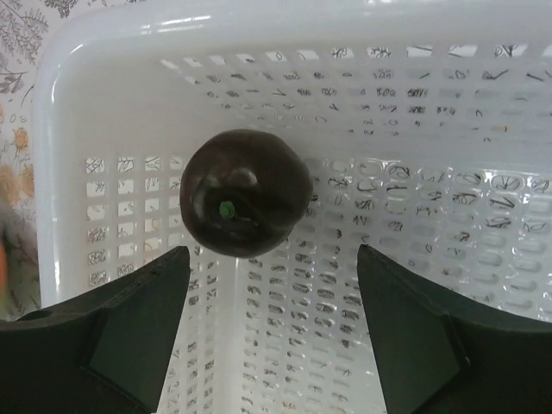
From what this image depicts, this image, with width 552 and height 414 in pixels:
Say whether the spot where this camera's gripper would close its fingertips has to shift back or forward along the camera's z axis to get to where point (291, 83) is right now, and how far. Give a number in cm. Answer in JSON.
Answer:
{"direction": "back", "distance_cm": 2.6}

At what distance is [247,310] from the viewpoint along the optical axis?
0.742 feet

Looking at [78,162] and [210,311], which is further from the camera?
[210,311]

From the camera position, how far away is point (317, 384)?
215mm

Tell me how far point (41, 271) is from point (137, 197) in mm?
50

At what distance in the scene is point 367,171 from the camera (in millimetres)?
182

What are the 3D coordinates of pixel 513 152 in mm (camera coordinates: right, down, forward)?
(107, -26, 151)

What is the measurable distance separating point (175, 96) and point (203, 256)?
9.7 cm

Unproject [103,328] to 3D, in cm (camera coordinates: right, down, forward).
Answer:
(-3.9, 2.6, 7.5)

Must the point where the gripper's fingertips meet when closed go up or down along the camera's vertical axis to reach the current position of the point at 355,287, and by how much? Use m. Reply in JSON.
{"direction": "down", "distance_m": 0.025}

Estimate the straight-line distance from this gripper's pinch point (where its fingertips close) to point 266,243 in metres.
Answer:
0.009

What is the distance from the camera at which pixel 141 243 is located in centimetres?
16.8

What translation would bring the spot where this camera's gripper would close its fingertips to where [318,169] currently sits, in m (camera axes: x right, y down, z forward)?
(0.025, -0.042, 0.043)

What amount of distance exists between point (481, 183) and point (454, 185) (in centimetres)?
1.2

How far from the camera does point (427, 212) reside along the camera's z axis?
6.85 inches

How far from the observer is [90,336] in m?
0.071

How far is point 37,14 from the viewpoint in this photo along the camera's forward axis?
26.7 centimetres

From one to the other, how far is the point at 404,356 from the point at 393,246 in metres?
0.096

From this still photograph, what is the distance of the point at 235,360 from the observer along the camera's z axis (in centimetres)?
23.7

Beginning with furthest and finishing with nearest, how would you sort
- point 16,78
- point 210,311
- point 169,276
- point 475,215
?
point 16,78 > point 210,311 > point 475,215 > point 169,276

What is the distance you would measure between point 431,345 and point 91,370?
0.247ft

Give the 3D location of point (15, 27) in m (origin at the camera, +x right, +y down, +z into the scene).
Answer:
(-0.217, -0.153, 0.280)

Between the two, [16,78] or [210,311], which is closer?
[210,311]

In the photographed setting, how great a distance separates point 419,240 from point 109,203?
0.505 feet

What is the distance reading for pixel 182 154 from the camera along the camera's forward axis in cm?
17.6

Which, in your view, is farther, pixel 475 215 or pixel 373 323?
pixel 475 215

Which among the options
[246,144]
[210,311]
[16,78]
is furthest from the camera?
[16,78]
